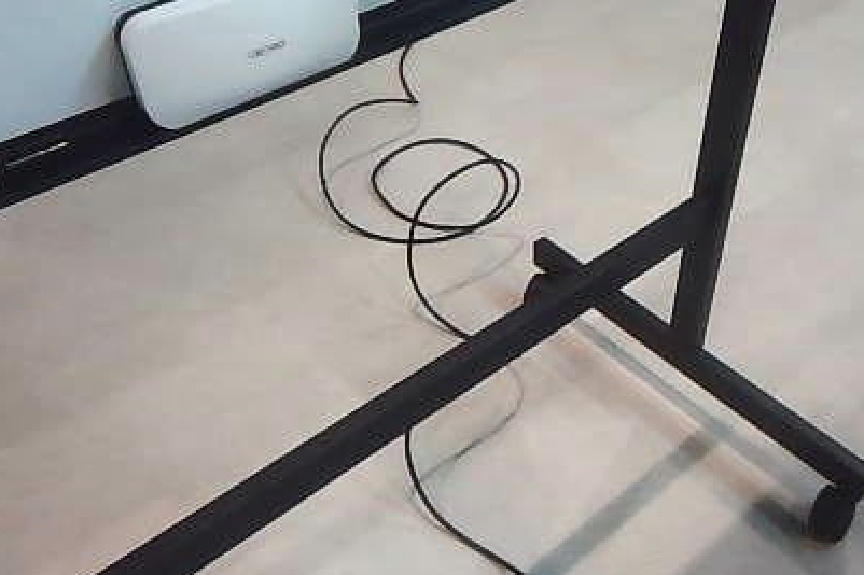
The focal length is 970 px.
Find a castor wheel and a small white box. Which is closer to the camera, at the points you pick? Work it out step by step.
Castor wheel: at (834, 507), depth: about 107.6 cm
Small white box: at (212, 48), depth: about 49.5 cm
Depths: 49.5 < 107.6
Closer: small white box
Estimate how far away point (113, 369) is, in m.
1.293
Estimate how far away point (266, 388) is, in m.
1.271
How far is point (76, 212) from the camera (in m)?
1.536
